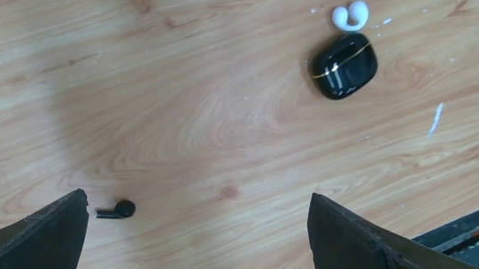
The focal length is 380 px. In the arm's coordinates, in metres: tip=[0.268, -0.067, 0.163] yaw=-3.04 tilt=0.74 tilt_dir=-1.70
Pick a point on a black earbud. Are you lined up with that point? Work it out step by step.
Black earbud: at (123, 211)
Spot straight below the gripper: (155, 143)
Gap right in the picture ≈ -0.025 m
Gap up in the picture ≈ -0.052 m
Picture right, in the arm's axes = (cos(yaw), sin(yaw)) = (cos(-3.04), sin(-3.04)) = (-0.995, -0.101)
Picture up, in the arm's axes = (-sin(yaw), cos(yaw)) = (0.101, -0.995)
Move = gap right × picture right + gap up × picture up = -0.025 × (-0.995, -0.101) + (-0.052) × (0.101, -0.995) = (0.020, 0.054) m
Goal = tip + move = (0.268, -0.067) + (0.020, 0.054) = (0.288, -0.013) m
Distance to move = √(0.020² + 0.054²) = 0.058 m
Lined up (within 0.02 m)? 0.058 ≥ 0.02, so no
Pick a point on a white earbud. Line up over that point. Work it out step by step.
White earbud: at (358, 13)
Spot straight below the gripper: (155, 143)
Gap right in the picture ≈ 0.159 m
Gap up in the picture ≈ 0.103 m
Picture right, in the arm's axes = (cos(yaw), sin(yaw)) = (cos(-3.04), sin(-3.04)) = (-0.995, -0.101)
Picture up, in the arm's axes = (-sin(yaw), cos(yaw)) = (0.101, -0.995)
Move = gap right × picture right + gap up × picture up = 0.159 × (-0.995, -0.101) + 0.103 × (0.101, -0.995) = (-0.148, -0.119) m
Goal = tip + move = (0.268, -0.067) + (-0.148, -0.119) = (0.120, -0.186) m
Distance to move = √((-0.148)² + (-0.119)²) = 0.190 m
Lined up before moving (within 0.02 m)? 0.190 ≥ 0.02, so no
